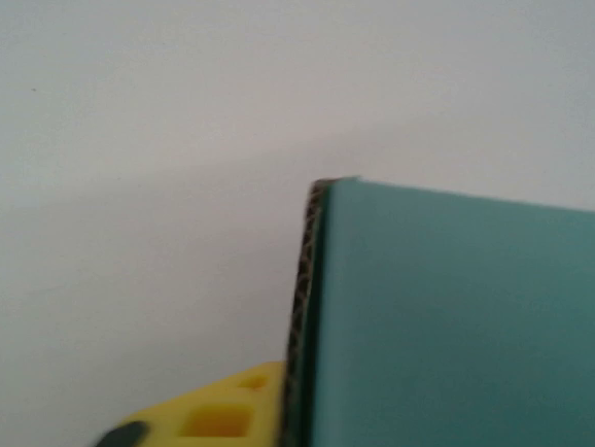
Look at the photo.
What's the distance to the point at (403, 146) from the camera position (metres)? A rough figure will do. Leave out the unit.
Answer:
0.19
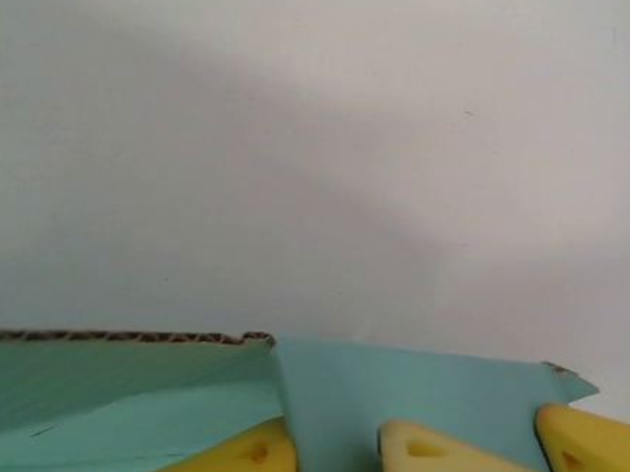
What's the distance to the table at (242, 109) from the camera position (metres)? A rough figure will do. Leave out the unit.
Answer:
0.20
